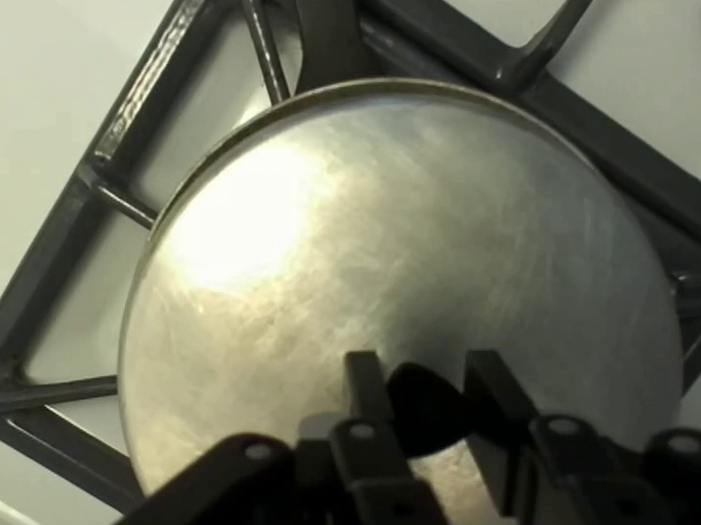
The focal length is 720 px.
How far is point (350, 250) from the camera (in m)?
0.191
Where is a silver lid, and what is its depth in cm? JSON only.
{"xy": [394, 225], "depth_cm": 19.0}
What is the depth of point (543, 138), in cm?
18.9
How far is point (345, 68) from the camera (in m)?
0.219
